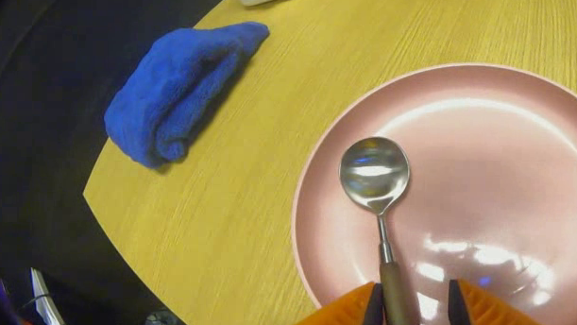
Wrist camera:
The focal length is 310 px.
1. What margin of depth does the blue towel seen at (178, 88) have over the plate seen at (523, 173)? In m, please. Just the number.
0.125
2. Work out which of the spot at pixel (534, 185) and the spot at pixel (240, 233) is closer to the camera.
spot at pixel (534, 185)
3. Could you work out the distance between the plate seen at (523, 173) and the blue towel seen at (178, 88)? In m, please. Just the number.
0.280
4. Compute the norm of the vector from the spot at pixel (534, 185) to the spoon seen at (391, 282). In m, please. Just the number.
0.103
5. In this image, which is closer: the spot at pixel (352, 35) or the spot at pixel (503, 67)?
spot at pixel (503, 67)
